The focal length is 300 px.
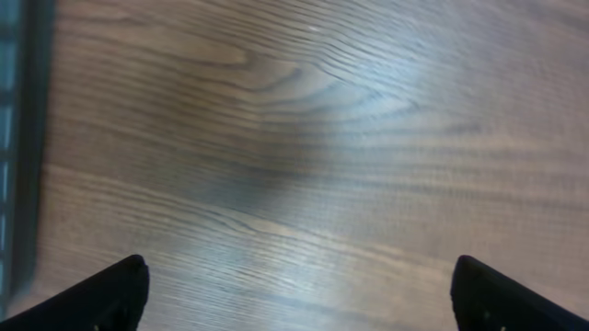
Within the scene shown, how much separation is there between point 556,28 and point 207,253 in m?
0.319

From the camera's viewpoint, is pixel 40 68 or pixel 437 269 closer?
pixel 40 68

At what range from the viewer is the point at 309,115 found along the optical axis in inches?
8.90

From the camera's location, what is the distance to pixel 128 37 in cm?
20.9

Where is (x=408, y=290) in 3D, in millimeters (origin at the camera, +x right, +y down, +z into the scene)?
(102, 113, 270)

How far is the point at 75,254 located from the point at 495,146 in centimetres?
36.0

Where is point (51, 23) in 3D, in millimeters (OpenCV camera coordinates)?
(-169, -98, 204)

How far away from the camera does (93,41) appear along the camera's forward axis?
0.209 meters

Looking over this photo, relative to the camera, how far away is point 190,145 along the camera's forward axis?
0.230m

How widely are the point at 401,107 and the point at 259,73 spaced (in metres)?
0.109

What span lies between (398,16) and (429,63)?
0.135ft

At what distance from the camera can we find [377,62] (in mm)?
217

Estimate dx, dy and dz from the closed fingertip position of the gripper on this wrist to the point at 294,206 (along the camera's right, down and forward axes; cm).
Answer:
(0.0, -0.1, 15.0)

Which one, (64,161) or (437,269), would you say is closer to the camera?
(64,161)

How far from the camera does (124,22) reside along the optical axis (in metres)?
0.206

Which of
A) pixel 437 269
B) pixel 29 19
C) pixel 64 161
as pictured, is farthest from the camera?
pixel 437 269

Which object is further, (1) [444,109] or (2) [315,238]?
(2) [315,238]

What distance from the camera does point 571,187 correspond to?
0.808 feet

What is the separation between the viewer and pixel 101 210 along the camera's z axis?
243 millimetres

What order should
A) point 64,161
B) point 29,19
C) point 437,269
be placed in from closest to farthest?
point 29,19 < point 64,161 < point 437,269

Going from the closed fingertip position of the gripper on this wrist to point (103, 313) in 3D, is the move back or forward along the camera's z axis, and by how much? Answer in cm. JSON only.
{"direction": "back", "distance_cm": 2.2}

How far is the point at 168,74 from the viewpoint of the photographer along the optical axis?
21.6 centimetres

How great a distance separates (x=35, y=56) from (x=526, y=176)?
14.93 inches

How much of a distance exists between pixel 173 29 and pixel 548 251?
0.358 m

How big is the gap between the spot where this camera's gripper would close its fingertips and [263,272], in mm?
180

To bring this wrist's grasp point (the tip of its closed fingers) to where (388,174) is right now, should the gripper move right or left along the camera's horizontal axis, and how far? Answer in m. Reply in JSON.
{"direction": "right", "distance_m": 0.076}

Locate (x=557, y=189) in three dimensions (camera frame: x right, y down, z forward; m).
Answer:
(0.218, 0.020, 0.247)
